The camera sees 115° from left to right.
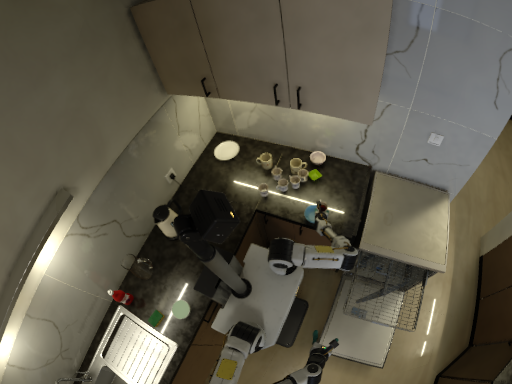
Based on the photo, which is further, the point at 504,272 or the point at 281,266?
the point at 504,272

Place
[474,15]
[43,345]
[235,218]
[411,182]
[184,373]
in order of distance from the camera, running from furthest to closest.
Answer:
[411,182] > [184,373] > [43,345] > [474,15] > [235,218]

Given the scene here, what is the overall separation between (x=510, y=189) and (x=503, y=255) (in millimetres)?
1475

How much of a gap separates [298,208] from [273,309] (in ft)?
2.547

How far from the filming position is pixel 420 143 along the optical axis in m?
1.321

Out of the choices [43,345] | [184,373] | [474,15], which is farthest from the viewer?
[184,373]

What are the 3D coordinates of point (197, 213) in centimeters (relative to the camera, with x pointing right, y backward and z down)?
(-12.1, -51.7, 4.5)

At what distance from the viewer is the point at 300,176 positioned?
1660 mm

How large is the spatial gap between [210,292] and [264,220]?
2.909 feet

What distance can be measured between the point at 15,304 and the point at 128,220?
87.3 cm

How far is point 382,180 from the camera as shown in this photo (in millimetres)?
1617

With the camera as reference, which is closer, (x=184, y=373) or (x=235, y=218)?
(x=235, y=218)

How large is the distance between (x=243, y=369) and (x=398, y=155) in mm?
2050

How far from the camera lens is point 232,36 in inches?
37.40

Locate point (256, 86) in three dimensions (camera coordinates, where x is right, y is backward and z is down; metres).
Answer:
(0.002, -1.146, -0.505)

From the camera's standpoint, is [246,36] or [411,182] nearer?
[246,36]

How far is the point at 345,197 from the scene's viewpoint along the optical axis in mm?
1592

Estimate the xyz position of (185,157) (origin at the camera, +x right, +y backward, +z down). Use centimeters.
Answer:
(-52.6, -183.7, -25.7)

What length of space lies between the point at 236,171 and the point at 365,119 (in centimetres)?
104.5

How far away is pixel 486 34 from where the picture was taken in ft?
2.062

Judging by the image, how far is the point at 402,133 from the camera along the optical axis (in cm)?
133.6

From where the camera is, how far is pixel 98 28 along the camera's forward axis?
2.852 feet

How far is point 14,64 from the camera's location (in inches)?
22.70
